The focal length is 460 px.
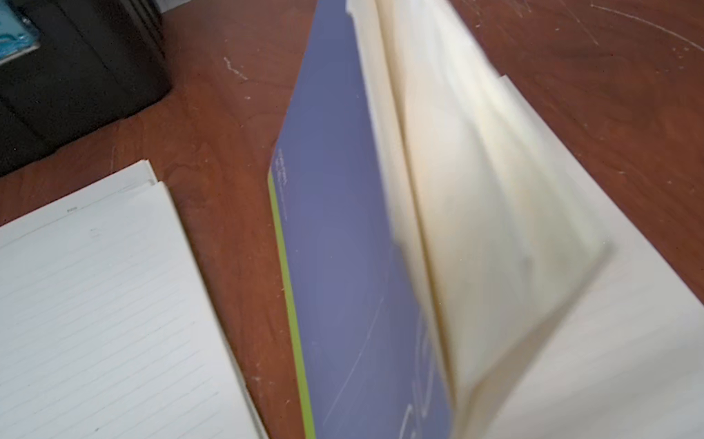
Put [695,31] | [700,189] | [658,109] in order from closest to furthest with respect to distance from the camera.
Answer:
1. [700,189]
2. [658,109]
3. [695,31]

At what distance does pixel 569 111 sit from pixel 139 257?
0.811ft

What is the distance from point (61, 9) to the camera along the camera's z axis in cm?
34.0

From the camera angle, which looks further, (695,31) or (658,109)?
(695,31)

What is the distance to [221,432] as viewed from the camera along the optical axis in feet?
0.627

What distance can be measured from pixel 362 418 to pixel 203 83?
330 mm

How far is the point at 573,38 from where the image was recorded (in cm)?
28.1

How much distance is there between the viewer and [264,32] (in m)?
0.434

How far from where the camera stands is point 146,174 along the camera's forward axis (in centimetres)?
33.5

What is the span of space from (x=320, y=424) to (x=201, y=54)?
36.1 cm

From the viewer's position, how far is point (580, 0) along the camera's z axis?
306 millimetres

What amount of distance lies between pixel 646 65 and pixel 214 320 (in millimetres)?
262

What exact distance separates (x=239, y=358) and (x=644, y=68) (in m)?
0.255

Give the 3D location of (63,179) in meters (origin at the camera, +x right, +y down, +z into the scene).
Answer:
(-0.203, -0.026, 0.374)

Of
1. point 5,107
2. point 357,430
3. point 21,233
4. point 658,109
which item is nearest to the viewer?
point 357,430

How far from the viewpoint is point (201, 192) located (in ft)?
0.998

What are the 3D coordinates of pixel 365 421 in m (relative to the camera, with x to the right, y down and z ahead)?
(0.005, 0.056, 0.135)

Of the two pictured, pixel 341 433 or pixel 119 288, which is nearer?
pixel 341 433

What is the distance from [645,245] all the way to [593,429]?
76 mm

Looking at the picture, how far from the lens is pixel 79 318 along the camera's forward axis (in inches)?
10.22

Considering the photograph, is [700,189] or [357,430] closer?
[357,430]

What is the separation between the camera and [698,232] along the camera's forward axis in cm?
16.9

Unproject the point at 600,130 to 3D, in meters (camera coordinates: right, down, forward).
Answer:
(0.128, -0.043, 0.224)
